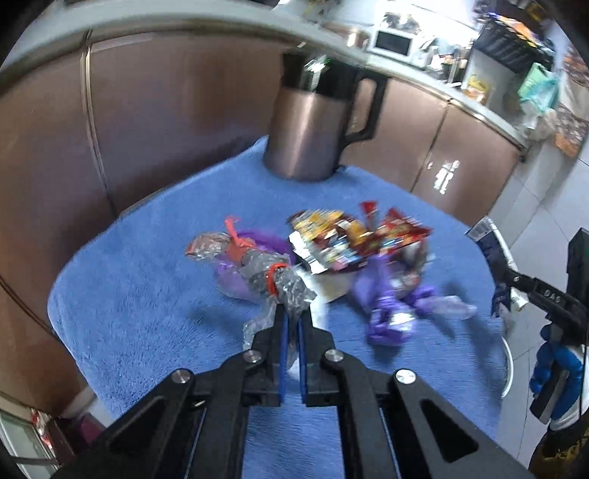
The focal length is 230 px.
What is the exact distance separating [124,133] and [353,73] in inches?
15.15

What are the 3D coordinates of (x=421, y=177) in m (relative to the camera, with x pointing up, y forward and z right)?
(0.336, 1.063, 0.670)

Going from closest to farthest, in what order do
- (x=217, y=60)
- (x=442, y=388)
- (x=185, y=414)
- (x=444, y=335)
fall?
(x=185, y=414), (x=442, y=388), (x=444, y=335), (x=217, y=60)

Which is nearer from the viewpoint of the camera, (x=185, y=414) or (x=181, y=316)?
(x=185, y=414)

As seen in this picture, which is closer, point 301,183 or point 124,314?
point 124,314

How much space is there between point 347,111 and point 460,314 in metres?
0.370

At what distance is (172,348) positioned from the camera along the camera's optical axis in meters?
0.172

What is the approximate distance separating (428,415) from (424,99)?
122.3 cm

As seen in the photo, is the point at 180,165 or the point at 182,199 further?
the point at 180,165

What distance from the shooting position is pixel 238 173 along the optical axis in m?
0.405

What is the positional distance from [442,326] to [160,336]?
1.049ft

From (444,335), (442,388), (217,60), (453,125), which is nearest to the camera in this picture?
(442,388)

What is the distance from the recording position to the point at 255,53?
38.0cm

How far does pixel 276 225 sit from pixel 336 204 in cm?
12.1

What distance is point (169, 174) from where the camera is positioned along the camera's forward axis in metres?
0.391

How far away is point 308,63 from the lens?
11.31 inches

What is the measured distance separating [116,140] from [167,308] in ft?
0.894

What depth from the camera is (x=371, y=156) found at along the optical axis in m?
1.162

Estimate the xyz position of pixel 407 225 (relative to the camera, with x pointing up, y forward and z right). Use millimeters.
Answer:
(18, 263, 140)

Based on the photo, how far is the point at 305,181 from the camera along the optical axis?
42.4 cm

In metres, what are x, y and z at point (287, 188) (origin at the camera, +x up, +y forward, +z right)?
(0.087, 0.394, -0.011)

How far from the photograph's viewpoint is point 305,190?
0.400 m

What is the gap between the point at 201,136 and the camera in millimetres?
412
